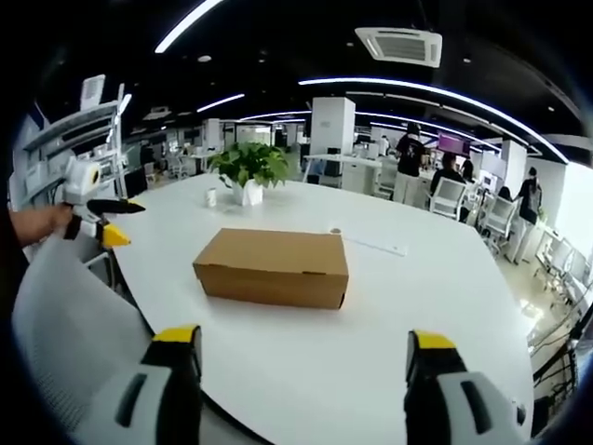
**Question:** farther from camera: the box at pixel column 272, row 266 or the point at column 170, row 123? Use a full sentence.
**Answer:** Ranking the box at pixel column 272, row 266 and the point at column 170, row 123 by depth, the farther comes out as the point at column 170, row 123.

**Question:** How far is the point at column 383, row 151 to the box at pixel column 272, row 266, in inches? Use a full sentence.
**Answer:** As the crow flies, the point at column 383, row 151 to the box at pixel column 272, row 266 is 245.9 in.

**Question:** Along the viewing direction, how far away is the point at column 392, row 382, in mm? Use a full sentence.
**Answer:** The point at column 392, row 382 has a depth from the camera of 198 mm.

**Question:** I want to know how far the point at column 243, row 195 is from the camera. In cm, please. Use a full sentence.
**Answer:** Along the camera's viewing axis, the point at column 243, row 195 is 87.7 cm out.

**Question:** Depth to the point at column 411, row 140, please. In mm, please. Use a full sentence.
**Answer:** In this image, the depth of the point at column 411, row 140 is roughly 2304 mm.

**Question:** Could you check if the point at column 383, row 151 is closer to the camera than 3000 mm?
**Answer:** no

